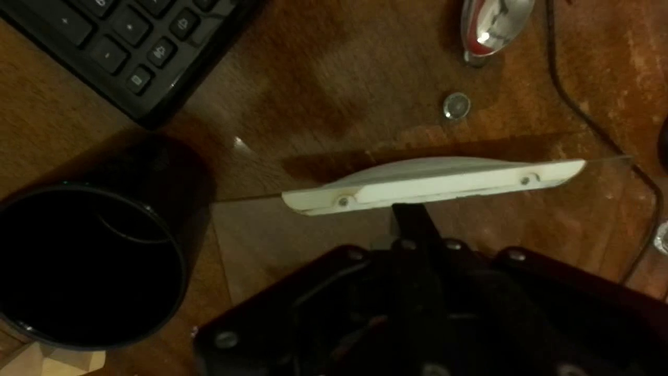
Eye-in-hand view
I want to know how far the surface at (510, 176) is from the spoon at (500, 24).
a: 0.093 meters b: 0.161 meters

a

I want to know how far the surface at (361, 21) is from the surface at (371, 148).
a: 0.038 meters b: 0.081 meters c: 0.009 meters d: 0.018 meters

b

I want to know how far the surface at (575, 18) is from the surface at (494, 253).
a: 0.367 meters b: 0.758 meters c: 0.178 meters

c

